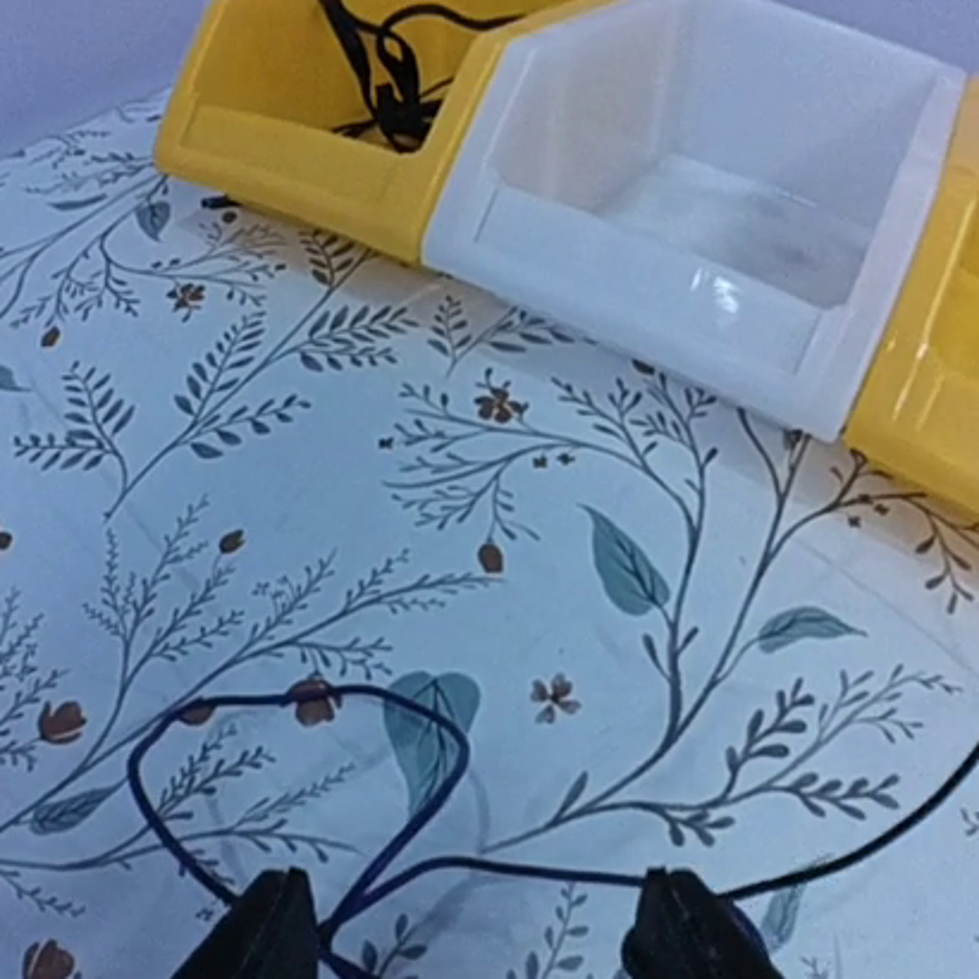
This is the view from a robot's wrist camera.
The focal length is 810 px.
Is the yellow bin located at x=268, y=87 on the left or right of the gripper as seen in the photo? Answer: left
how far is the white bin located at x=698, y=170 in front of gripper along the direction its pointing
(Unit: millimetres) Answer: 279 millimetres
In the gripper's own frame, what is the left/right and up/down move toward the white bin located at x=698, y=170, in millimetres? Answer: 92 millimetres right, 75 millimetres up
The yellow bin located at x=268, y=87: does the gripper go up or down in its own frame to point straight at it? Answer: up
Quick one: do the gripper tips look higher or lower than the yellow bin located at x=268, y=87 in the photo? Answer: lower
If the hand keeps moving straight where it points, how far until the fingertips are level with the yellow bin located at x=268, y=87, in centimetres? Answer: 24.8 centimetres
